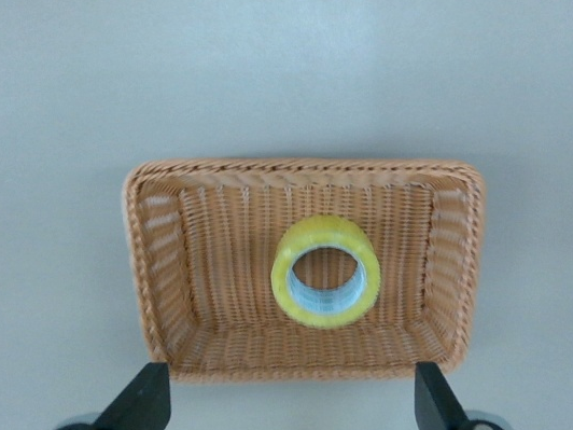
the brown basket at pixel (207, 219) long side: 344 millimeters
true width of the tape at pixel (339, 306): 111 millimeters
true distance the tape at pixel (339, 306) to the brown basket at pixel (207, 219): 172 millimeters
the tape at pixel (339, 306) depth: 453 millimeters
